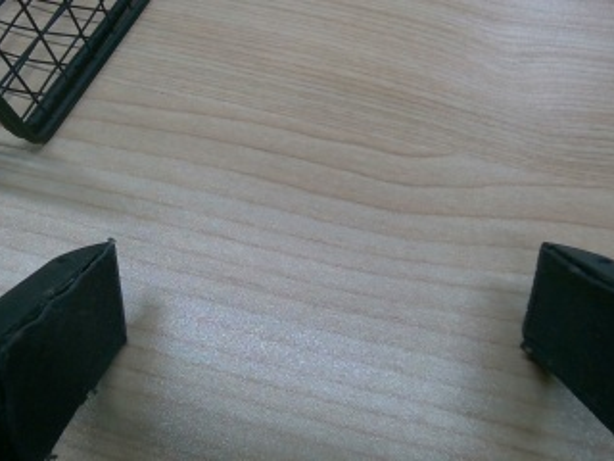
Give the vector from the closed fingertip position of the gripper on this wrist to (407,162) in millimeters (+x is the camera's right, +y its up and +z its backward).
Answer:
(24, 25, -4)

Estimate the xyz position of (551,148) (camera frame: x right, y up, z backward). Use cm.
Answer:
(6.8, 2.3, -12.0)

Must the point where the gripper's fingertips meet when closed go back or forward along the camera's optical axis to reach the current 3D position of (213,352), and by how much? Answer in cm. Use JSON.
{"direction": "back", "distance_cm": 2.2}

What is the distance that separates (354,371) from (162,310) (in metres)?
0.045

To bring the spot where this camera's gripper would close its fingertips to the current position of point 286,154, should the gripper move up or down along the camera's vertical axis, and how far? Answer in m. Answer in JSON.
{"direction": "up", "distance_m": 0.028}

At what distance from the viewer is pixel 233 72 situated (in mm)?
131

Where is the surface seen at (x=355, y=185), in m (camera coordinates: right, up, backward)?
(0.013, 0.012, -0.112)

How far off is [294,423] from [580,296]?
0.189 feet

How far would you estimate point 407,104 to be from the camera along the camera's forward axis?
0.126 meters

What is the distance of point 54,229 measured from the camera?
0.104 m

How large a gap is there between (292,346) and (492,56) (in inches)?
4.42

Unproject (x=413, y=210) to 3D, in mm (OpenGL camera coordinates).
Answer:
(27, 5, -109)

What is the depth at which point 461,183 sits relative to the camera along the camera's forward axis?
113 millimetres

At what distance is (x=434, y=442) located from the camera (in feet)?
0.277

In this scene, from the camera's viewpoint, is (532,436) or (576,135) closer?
(532,436)

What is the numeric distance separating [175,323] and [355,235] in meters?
0.048

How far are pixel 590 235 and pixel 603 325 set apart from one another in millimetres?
48

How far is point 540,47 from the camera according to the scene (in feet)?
0.458

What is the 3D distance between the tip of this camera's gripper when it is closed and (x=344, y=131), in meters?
0.036

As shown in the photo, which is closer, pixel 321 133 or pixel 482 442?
pixel 482 442

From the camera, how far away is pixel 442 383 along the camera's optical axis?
0.294 ft

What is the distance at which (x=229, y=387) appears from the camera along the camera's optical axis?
0.088 meters

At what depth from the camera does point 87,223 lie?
0.343ft

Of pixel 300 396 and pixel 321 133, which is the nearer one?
pixel 300 396

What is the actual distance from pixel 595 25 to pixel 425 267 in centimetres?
11.3
